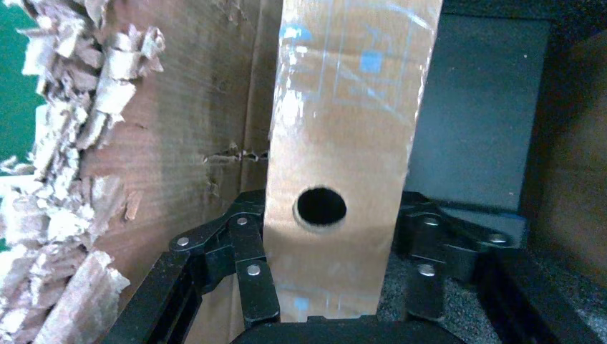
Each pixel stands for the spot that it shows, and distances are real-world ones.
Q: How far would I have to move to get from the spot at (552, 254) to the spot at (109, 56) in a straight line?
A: I'd say 0.379 metres.
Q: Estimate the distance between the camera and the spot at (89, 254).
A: The spot at (89, 254) sits about 0.101 metres away.
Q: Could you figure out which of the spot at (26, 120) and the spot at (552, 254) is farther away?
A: The spot at (552, 254) sits farther back.
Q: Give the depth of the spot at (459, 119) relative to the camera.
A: The camera is 0.301 metres from the spot at (459, 119).
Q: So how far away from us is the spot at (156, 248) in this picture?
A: That's 0.132 metres.
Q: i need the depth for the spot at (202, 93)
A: It's roughly 0.150 metres from the lens.
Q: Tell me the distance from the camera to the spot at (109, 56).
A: It's about 0.097 metres away.
